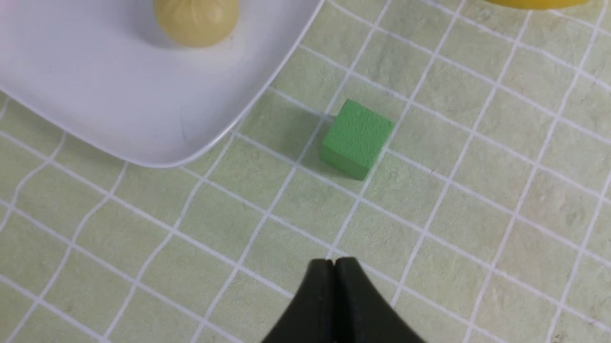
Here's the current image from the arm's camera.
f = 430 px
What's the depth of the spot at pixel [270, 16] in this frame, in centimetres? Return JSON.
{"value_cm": 32.1}
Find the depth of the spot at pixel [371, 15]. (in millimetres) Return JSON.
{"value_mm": 332}
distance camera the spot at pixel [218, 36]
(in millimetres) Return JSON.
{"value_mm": 298}
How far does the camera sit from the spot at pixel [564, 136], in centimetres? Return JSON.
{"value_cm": 31.1}
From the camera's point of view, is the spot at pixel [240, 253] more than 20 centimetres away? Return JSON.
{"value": true}
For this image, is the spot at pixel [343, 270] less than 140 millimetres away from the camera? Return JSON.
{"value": true}
